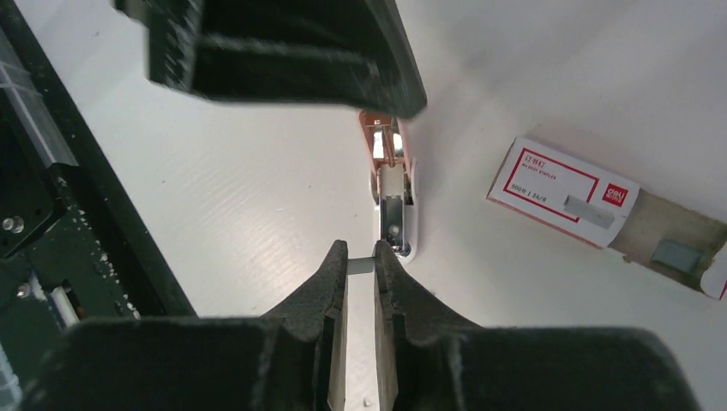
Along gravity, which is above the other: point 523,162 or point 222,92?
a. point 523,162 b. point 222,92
b

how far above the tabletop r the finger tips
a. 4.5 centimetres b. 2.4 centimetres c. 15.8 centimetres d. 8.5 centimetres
d

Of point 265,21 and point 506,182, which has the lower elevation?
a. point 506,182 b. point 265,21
a

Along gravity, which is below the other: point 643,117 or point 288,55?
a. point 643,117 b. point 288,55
a

